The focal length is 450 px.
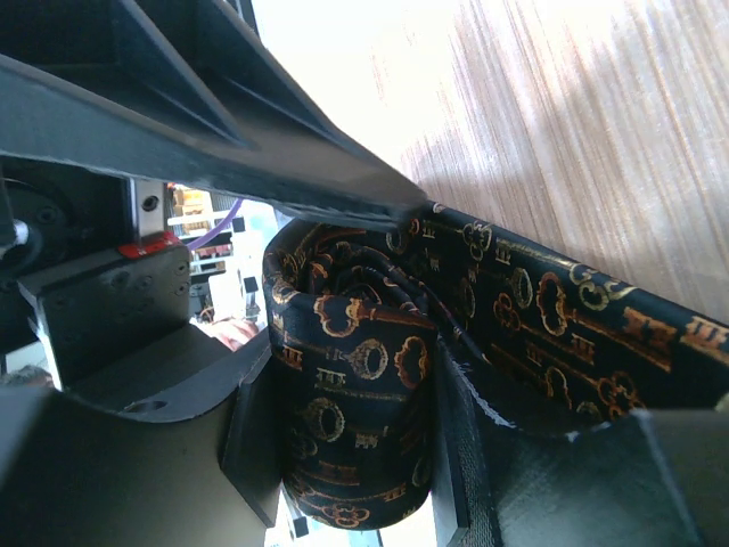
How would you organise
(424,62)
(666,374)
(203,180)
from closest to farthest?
(666,374) → (203,180) → (424,62)

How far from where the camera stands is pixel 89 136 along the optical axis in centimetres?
8.3

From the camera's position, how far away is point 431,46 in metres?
0.13

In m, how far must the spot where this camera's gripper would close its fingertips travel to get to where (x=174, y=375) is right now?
0.07

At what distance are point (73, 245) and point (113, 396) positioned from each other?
0.169 ft

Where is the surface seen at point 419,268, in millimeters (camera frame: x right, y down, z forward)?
(17, -2, 146)

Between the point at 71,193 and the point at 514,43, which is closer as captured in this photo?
the point at 514,43

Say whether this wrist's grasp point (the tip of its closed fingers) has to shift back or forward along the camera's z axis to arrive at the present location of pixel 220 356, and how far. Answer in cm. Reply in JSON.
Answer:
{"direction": "forward", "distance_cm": 2.5}

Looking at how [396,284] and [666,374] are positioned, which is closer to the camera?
[666,374]

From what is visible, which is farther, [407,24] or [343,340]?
[407,24]

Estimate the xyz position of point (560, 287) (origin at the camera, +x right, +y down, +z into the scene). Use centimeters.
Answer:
(3.8, 0.3, 8.7)

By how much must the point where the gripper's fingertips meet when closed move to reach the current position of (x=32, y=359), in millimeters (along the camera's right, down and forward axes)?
(-112, 12, 2)

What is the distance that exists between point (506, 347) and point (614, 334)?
0.04m

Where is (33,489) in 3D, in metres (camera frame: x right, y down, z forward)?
(-0.022, 0.014, 0.030)

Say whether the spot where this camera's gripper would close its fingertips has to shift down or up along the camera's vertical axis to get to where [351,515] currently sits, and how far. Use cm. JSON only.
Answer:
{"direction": "down", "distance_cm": 3.9}

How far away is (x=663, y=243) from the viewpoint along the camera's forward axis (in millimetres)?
71

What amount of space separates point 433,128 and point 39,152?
0.10m

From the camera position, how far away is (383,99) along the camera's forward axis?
0.537ft

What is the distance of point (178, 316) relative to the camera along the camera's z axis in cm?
17.9

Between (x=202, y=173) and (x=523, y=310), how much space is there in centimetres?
7.4

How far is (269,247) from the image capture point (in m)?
0.12

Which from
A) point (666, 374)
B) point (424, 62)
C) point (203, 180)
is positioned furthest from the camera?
point (424, 62)

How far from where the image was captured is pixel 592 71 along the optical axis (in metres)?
0.08

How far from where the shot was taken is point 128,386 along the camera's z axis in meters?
0.15

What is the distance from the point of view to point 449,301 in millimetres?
133

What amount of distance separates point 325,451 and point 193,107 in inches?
3.02

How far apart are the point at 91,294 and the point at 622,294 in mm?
148
